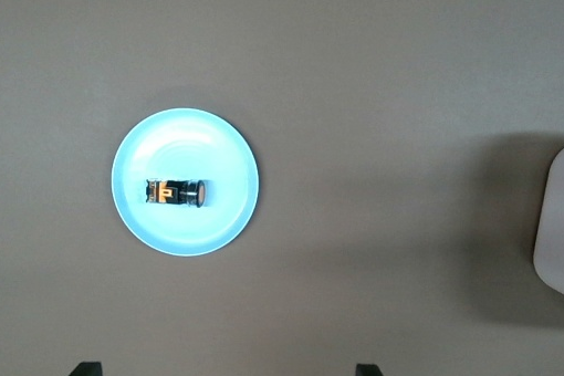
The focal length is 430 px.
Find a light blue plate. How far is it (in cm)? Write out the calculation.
Pixel: (179, 144)
Endpoints: (185, 108), (185, 256)
Span in pixels = 256 - 108 = 148 px
Actual span ≈ 18.6 cm
Distance = focal length * actual span / span in pixels = 430 * 18.6 / 148 = 54.0 cm
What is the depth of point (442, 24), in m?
0.520
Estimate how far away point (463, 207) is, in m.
0.555
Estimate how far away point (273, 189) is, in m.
0.556
